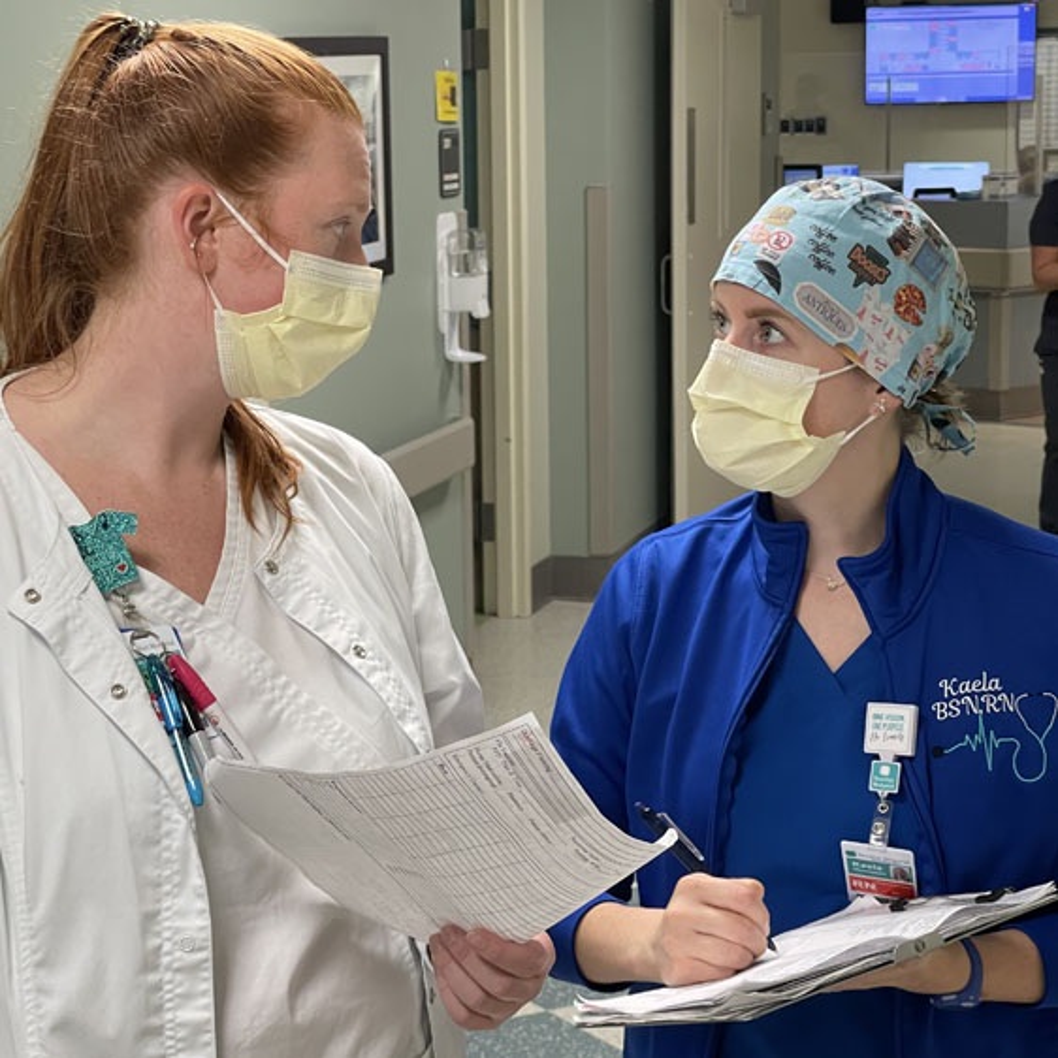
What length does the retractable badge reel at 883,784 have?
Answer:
0.14 m.
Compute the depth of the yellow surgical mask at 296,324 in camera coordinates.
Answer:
1.75 m.
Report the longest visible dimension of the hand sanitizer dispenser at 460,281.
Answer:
0.25 m.
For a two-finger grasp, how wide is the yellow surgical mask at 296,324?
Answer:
0.15 m.
